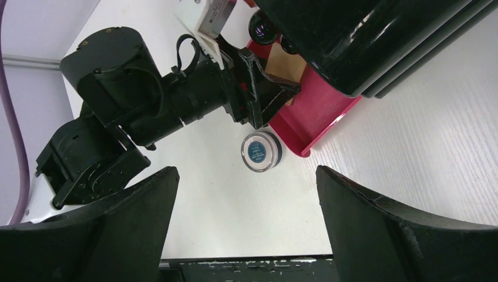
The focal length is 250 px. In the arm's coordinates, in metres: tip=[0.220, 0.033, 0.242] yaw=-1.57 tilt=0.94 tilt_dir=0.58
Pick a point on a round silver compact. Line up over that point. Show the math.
Round silver compact: pixel (262, 150)
Where the gripper would land: (351, 134)
Gap right in the image ≈ -0.125 m
Gap up in the image ≈ -0.032 m
Image right, in the arm's axes = (cos(yaw), sin(yaw)) = (cos(-1.57), sin(-1.57)) = (0.001, -1.000)
Image up, in the arm's axes = (-sin(yaw), cos(yaw)) = (1.000, 0.001)
Move = gap right · image right + gap up · image up = -0.125 · (0.001, -1.000) + (-0.032) · (1.000, 0.001) = (-0.032, 0.125) m
New position = tip + move = (0.220, 0.033) + (-0.032, 0.125) = (0.188, 0.158) m
Length of the move = √((-0.032)² + 0.125²) = 0.129 m
Already lined up (within 0.02 m)? 0.129 ≥ 0.02, so no
